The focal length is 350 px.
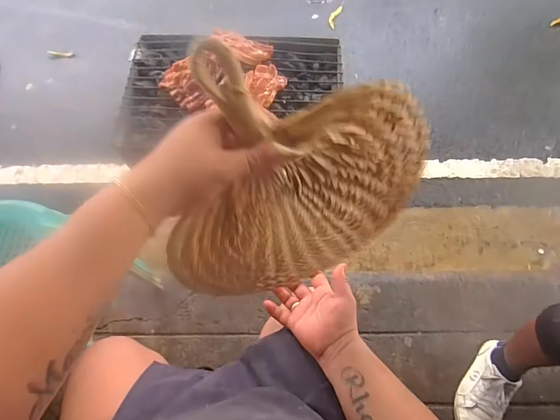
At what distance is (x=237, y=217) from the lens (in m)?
0.37

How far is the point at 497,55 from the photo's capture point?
1.90 m

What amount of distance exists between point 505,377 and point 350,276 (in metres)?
0.50

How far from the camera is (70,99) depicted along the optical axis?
1893 millimetres

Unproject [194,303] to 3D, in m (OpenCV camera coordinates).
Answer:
(-0.282, 0.306, 1.154)

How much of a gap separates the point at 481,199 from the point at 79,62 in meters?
2.15

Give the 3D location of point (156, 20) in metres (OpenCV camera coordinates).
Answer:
(-0.732, -1.121, 2.082)

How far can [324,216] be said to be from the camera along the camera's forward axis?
415mm

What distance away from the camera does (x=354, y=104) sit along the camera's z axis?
1.096 ft

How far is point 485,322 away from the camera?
1.09 meters

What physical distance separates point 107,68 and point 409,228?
5.929 ft

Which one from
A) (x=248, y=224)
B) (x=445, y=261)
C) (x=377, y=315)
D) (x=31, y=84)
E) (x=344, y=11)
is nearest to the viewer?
(x=248, y=224)

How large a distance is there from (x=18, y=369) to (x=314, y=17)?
2202 mm

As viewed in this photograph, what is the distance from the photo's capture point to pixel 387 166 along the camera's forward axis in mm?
400

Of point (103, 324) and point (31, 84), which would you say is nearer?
point (103, 324)

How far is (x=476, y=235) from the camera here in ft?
4.71

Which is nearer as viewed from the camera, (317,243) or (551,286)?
(317,243)

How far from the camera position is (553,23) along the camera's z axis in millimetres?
2037

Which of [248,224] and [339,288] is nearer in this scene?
[248,224]

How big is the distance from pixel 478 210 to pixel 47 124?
214.5 centimetres

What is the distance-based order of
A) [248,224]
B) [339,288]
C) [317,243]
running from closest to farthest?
1. [248,224]
2. [317,243]
3. [339,288]

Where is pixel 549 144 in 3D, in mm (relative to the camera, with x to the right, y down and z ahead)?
(1273, -311, 1661)

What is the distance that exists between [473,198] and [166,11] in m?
1.99
